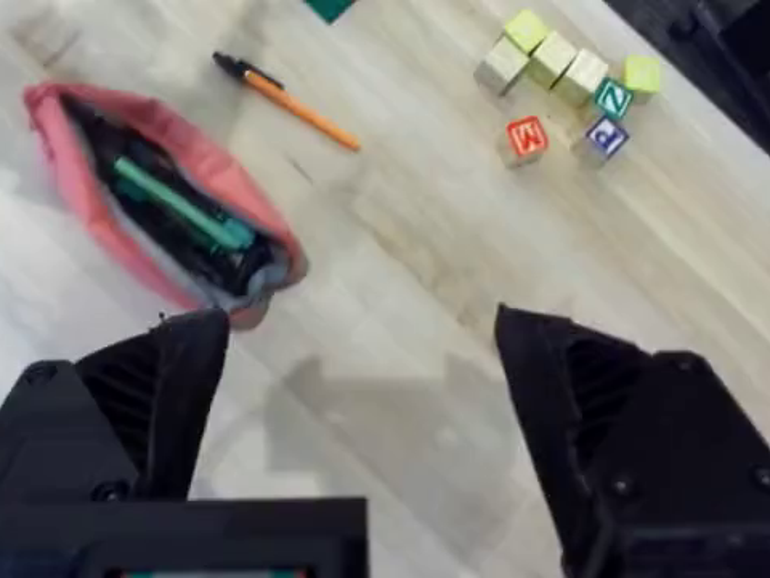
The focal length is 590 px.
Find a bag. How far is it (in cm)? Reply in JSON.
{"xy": [170, 206], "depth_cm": 45.0}
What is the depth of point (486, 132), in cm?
51.9
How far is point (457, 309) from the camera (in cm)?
49.6
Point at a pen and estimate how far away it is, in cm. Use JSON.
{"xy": [239, 69], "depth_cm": 49.8}
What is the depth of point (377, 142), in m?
0.51
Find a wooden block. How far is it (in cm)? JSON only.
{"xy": [499, 71], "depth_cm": 49.7}
